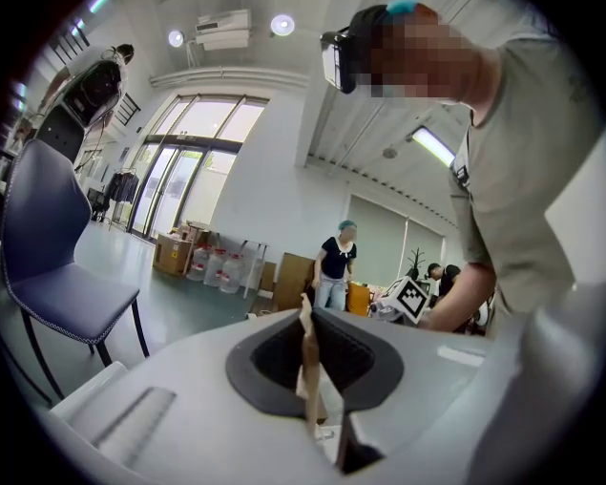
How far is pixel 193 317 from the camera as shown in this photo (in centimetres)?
97.8

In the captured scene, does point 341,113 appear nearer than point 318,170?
Yes

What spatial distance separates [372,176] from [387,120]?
134.3 centimetres

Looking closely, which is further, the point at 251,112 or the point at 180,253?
the point at 251,112

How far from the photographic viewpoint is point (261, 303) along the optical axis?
78.01 inches

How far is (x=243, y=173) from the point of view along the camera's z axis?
2.388 metres

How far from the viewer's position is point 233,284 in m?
1.769

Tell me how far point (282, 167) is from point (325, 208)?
1.126m

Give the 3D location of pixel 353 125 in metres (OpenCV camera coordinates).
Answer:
(0.686, -1.601, 1.570)

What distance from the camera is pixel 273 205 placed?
8.055 ft

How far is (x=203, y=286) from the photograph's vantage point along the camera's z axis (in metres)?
1.614

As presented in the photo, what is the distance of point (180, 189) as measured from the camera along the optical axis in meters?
2.448

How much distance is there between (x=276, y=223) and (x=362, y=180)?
6.299 ft

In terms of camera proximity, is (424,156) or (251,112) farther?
(251,112)

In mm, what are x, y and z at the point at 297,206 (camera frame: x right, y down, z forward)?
(-103, -641, 2522)

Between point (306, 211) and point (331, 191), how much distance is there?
2.126 ft

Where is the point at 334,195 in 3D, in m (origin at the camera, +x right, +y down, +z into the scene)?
(0.603, -0.909, 2.643)

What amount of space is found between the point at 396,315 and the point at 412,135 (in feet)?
6.075

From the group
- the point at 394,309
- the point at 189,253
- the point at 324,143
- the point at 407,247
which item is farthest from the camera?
the point at 407,247

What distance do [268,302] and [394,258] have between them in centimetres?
276.4

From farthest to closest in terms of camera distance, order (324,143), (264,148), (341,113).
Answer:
1. (264,148)
2. (324,143)
3. (341,113)

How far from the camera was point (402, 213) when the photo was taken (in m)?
2.943

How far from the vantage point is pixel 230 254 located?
185.7 cm
